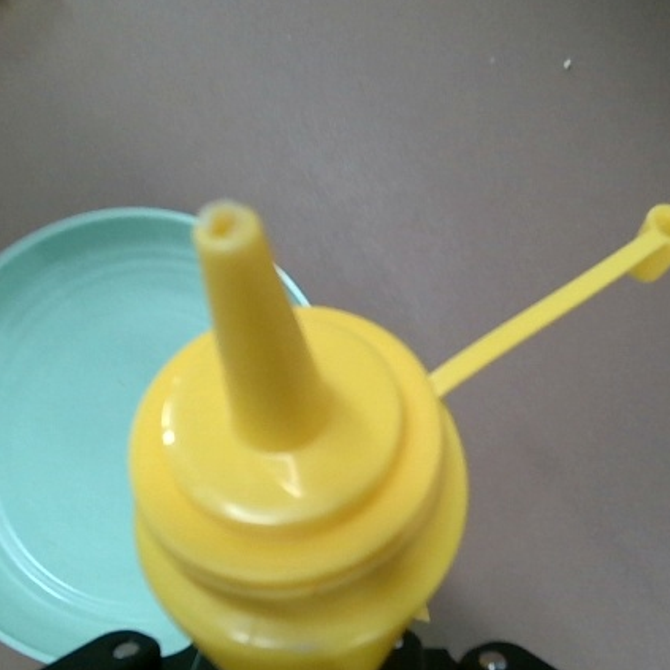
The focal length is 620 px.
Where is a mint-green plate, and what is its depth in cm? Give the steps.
Location: (37, 366)
Edge pixels: (36, 657), (67, 221)
Span in the image = sqrt((67 - 36)^2 + (657 - 221)^2) = 437 px
Actual span: about 19.0 cm
Depth = focal length * actual span / span in the image = 620 * 19.0 / 437 = 27.0 cm
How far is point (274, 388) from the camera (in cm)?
7.0
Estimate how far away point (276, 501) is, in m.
0.074
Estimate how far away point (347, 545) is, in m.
0.077
